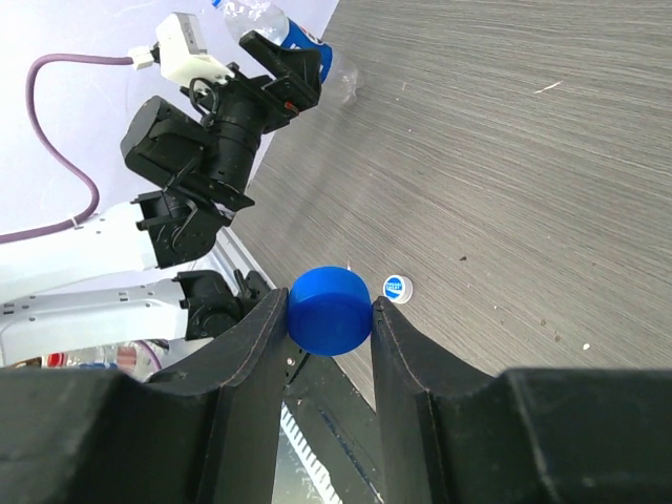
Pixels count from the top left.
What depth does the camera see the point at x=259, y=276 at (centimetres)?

About 65.3 centimetres

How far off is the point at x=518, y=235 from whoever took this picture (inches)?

About 14.9 inches

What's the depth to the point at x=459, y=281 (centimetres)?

About 41.0 centimetres

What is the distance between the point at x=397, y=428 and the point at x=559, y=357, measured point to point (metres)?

About 0.301 metres

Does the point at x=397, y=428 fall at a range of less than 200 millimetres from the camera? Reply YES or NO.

YES

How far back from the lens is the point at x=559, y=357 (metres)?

About 0.333 metres

